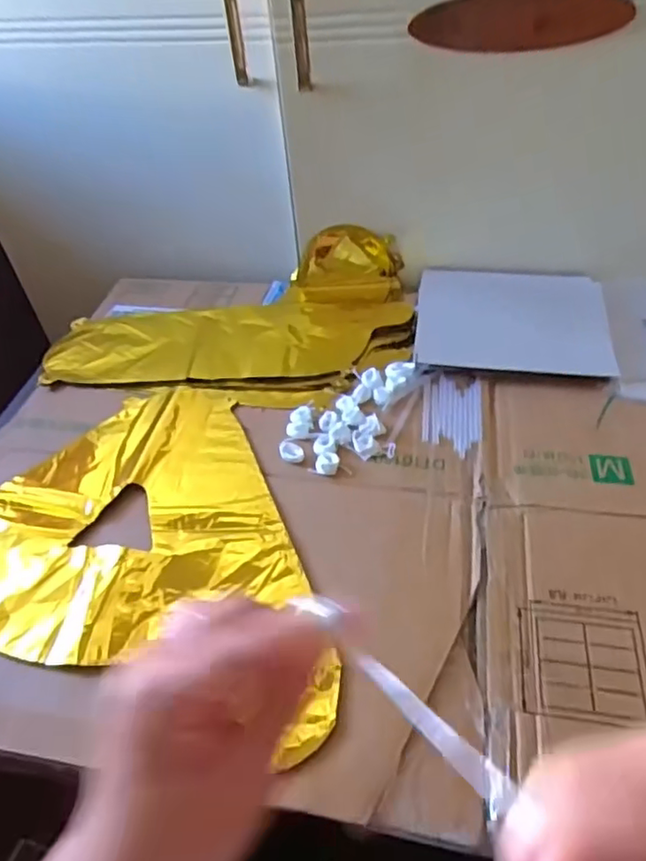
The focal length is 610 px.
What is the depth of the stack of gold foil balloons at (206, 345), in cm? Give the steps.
Opposite edges: (40, 383), (397, 252)
Real size ≈ 43.4 cm
Apparent size = √((397 - 40)² + (383 - 252)²) = 380 px
Depth = focal length · real size / apparent size = 610 · 43.4 / 380 = 69.7 cm
